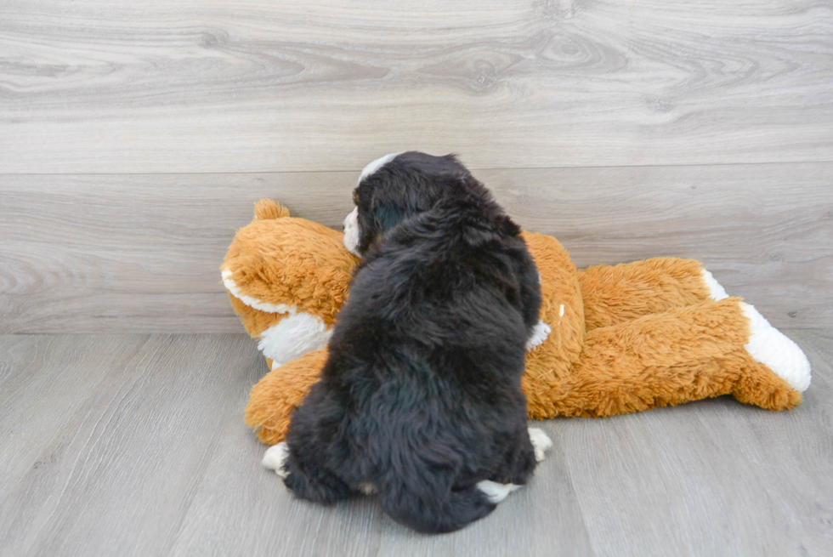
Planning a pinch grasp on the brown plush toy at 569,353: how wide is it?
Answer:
around 167 millimeters
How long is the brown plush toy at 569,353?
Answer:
around 530 millimeters
